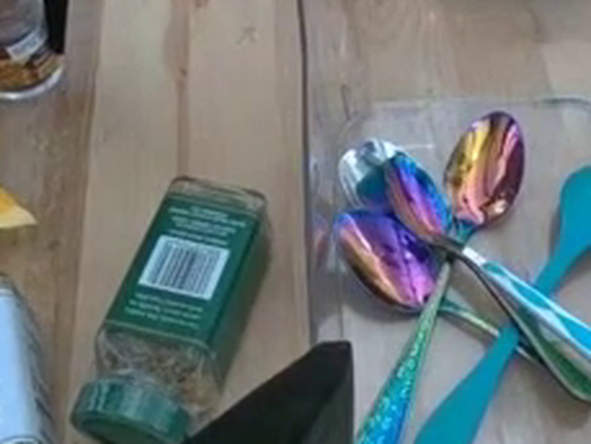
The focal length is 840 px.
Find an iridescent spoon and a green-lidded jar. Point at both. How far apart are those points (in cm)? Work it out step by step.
Iridescent spoon: pixel (489, 156), depth: about 37.9 cm
Green-lidded jar: pixel (174, 326), depth: about 30.5 cm
Difference across the image: about 14.1 cm
Depth difference = 37.9 - 30.5 = 7.4 cm
Total distance = sqrt(difference across the image^2 + depth difference^2) = sqrt(14.1^2 + 7.4^2) = 15.9 cm
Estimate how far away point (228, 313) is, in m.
0.318
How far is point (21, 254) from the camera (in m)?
0.370
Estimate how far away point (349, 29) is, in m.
0.455
